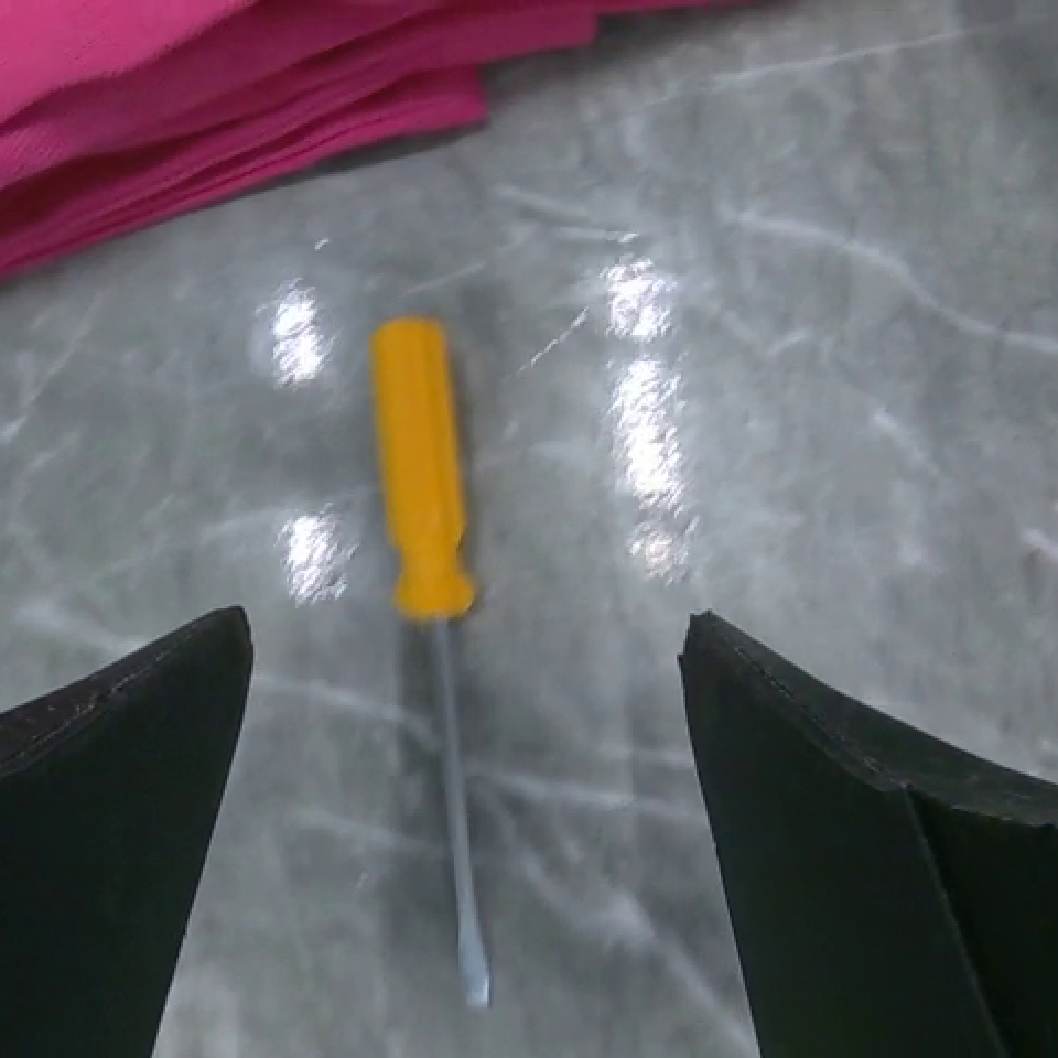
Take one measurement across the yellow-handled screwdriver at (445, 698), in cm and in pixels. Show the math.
Real size ≈ 16.1 cm
Edge pixels: (406, 319), (478, 1005)
Size in the image = sqrt((478 - 406)^2 + (1005 - 319)^2) = 690 px
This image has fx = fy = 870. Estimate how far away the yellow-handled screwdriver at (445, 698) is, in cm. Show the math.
Distance = focal length * real size / size in the image = 870 * 16.1 / 690 = 20.3 cm
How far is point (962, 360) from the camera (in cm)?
20.3
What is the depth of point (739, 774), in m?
0.113
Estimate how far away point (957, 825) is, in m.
0.061
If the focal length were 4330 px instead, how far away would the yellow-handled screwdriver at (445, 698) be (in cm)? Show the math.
Distance = focal length * real size / size in the image = 4330 * 16.1 / 690 = 101.0 cm
